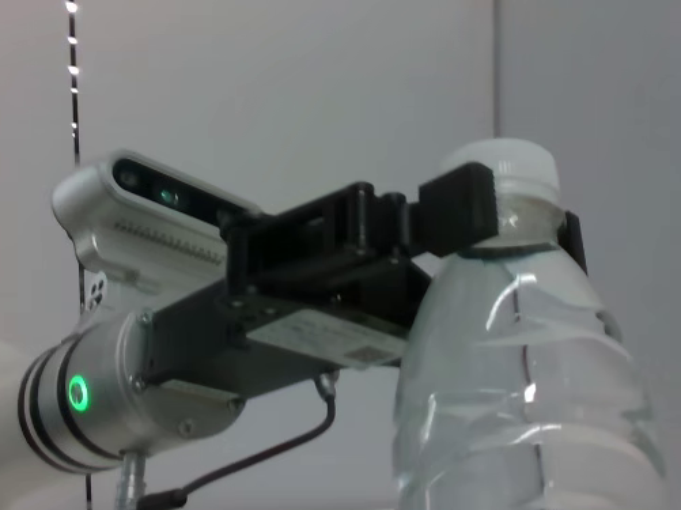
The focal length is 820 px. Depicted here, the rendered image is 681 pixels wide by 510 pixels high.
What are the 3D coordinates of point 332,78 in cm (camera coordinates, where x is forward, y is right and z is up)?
(81.2, -0.8, 17.5)

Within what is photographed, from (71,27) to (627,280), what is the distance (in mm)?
526

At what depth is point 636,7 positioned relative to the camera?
25.80 inches

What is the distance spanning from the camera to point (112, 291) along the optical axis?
34.7 cm

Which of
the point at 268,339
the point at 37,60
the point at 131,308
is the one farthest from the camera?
the point at 37,60

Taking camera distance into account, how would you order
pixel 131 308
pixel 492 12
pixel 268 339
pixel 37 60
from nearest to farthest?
1. pixel 268 339
2. pixel 131 308
3. pixel 37 60
4. pixel 492 12

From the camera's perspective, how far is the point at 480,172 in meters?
0.193

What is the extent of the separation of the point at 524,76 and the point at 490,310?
26.13 inches

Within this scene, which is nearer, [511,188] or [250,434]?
[511,188]

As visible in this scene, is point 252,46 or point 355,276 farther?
point 252,46

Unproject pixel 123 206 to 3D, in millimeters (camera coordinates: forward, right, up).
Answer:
(335, -89, 20)

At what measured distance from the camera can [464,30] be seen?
856 mm

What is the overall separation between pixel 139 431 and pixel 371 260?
13.5cm

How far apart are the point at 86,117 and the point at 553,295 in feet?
2.072

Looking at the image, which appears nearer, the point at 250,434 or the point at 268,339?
the point at 268,339

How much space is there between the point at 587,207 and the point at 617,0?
17.1 cm

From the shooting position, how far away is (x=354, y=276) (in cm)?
21.2

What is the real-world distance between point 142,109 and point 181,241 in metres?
0.436

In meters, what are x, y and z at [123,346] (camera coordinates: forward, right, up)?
(0.287, -0.076, -0.032)

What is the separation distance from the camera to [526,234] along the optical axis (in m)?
0.197

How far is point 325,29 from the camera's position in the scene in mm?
810

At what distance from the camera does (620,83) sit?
0.675 m

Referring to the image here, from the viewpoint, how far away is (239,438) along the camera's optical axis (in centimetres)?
77.7
